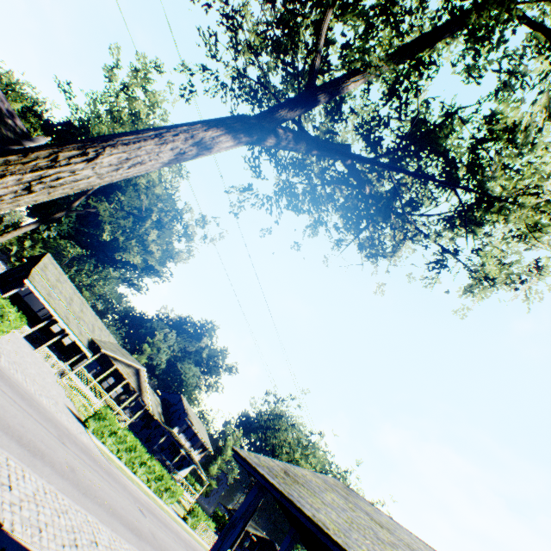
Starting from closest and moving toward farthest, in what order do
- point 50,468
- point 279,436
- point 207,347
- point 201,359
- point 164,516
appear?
point 50,468 < point 164,516 < point 279,436 < point 201,359 < point 207,347

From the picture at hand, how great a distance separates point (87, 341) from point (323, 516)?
116ft

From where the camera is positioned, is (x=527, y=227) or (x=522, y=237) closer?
(x=527, y=227)

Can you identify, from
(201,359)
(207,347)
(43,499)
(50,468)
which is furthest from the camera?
(207,347)

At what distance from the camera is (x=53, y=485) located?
1050cm

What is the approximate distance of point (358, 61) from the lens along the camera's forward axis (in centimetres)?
460

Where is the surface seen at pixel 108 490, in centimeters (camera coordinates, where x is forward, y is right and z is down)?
(1587, -959, 1237)

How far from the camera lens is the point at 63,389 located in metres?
25.9

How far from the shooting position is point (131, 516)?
15953 mm

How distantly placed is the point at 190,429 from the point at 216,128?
57383 mm

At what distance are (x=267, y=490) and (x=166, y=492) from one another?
107ft

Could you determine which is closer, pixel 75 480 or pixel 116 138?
pixel 116 138

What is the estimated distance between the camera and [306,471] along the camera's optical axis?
7840 mm

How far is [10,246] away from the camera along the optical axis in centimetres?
7144

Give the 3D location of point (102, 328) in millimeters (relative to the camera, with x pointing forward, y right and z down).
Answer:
(38594, -24302, 7417)

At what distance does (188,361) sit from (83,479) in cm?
5298

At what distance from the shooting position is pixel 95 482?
1479 cm

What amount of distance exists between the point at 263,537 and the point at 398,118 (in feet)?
261

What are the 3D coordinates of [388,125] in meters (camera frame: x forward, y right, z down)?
(8.44, 3.47, -4.60)

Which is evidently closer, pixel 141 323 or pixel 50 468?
pixel 50 468

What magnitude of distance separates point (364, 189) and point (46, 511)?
1490cm

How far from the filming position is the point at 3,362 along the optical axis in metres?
16.2

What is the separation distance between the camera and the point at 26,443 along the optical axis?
11.0 m
